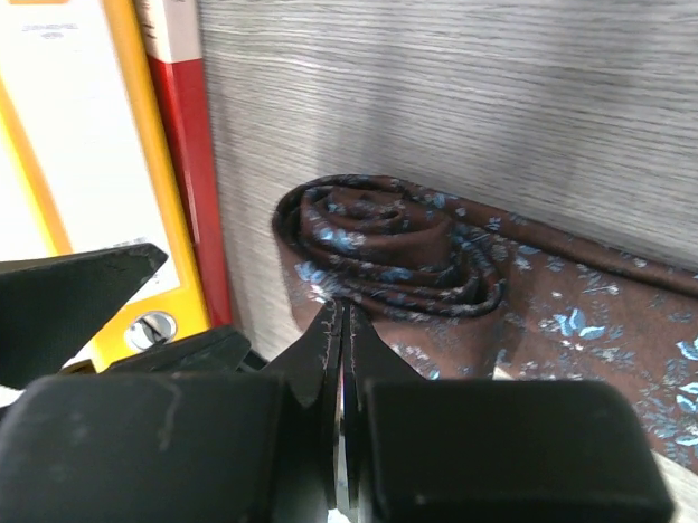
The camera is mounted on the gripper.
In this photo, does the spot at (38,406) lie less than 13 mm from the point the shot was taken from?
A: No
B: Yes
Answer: A: No
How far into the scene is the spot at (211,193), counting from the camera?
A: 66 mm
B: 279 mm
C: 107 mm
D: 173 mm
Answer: B: 279 mm
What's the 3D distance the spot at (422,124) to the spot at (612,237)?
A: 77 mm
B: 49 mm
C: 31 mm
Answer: A: 77 mm
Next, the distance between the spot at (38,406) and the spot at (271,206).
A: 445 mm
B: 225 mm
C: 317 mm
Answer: B: 225 mm
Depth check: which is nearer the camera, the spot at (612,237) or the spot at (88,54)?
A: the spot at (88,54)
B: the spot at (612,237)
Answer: B: the spot at (612,237)
